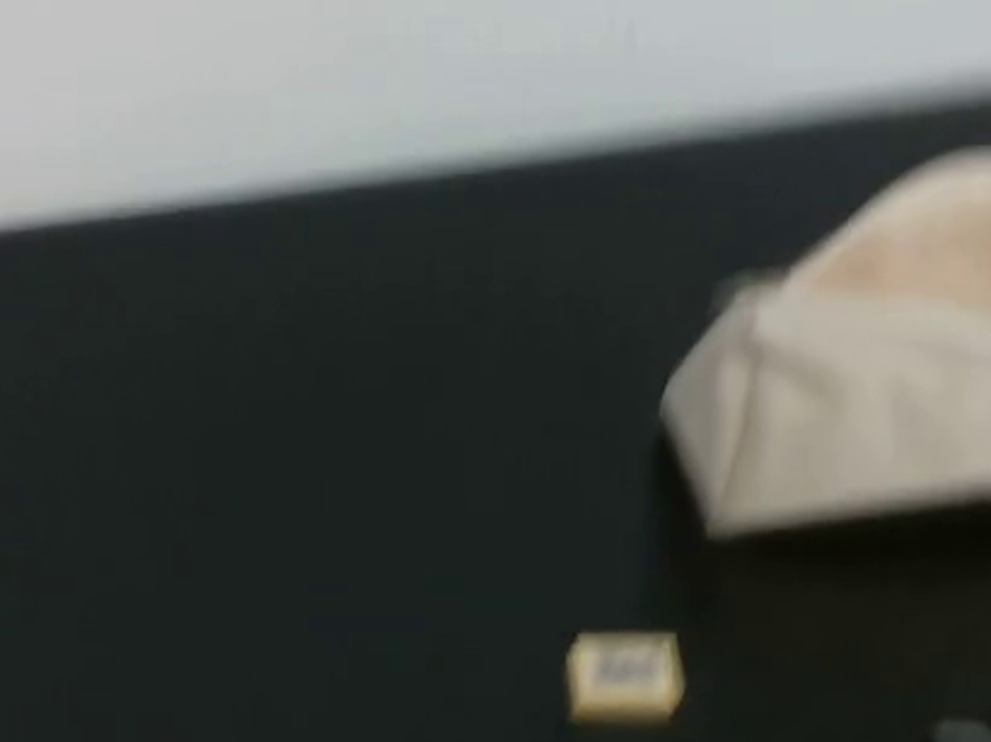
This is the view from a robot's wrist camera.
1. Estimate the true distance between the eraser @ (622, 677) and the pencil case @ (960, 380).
about 139 millimetres
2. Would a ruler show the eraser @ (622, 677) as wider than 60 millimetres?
no
